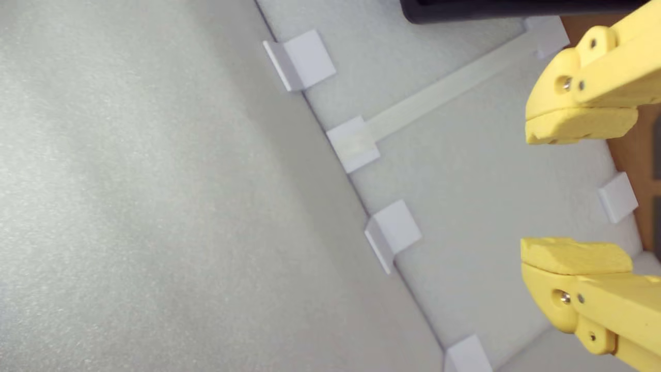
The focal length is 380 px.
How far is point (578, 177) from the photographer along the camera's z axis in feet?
2.221

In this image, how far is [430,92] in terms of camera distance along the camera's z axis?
61.9cm

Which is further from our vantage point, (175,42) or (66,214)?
(175,42)

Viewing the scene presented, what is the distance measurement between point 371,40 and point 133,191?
1.403ft

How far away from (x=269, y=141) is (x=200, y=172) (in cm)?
10.1

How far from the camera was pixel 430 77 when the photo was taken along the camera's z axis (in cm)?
62.0

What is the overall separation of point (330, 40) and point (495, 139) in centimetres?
31.4

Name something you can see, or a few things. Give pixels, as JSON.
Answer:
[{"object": "toaster", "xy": [517, 11]}]

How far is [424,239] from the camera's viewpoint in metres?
0.624

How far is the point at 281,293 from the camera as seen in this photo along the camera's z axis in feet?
1.310

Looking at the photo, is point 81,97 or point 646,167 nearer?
point 81,97

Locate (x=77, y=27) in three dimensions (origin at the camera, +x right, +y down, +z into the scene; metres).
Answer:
(-0.220, -0.150, 0.350)

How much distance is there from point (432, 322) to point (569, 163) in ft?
1.197

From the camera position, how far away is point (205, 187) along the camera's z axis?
15.11 inches

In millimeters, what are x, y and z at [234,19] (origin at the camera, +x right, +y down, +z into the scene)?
(-110, -224, 502)

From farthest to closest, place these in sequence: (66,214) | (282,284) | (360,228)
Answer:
(360,228) → (282,284) → (66,214)

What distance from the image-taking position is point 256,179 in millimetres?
422

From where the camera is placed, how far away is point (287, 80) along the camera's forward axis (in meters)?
0.537
